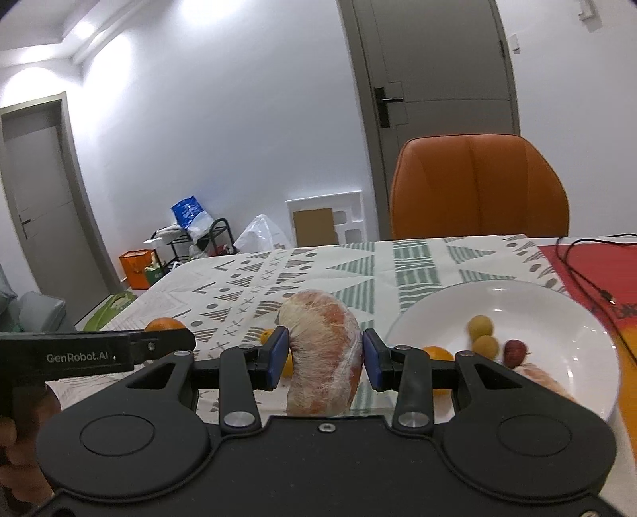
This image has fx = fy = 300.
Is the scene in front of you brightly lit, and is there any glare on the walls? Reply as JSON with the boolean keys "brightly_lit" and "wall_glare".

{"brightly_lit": true, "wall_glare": true}

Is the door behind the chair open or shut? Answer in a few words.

shut

What's the camera's distance to the spot at (342, 363) in m?

0.119 m.

Can you tell how much farther the camera is from the spot at (365, 210) than from the spot at (426, 99) in m?

0.366 m.

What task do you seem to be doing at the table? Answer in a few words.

picking up a fruit

